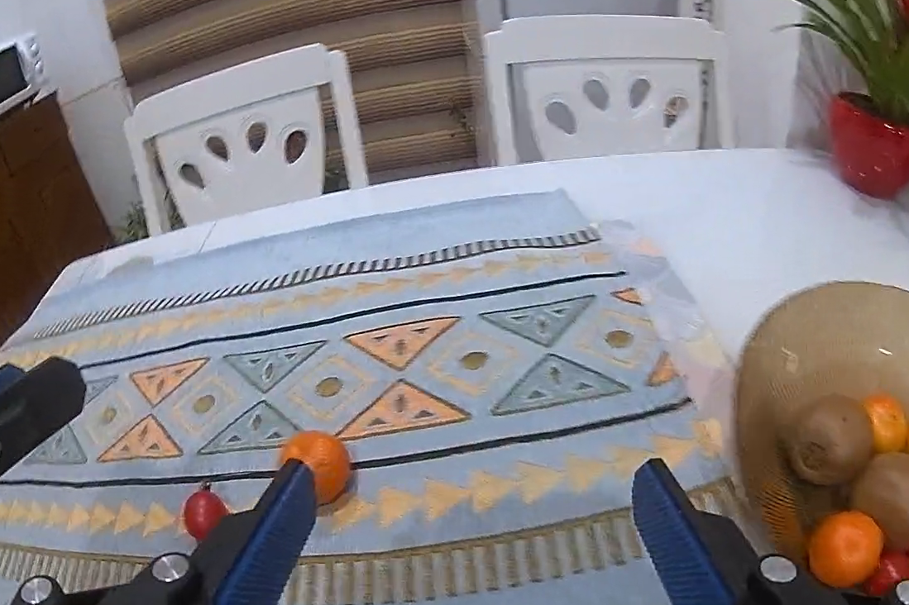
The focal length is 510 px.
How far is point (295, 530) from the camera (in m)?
0.099
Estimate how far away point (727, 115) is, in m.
0.643
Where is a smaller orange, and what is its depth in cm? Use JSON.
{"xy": [321, 451], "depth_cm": 26.4}
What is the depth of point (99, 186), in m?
1.613
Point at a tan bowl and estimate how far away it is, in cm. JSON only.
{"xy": [853, 339], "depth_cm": 28.0}
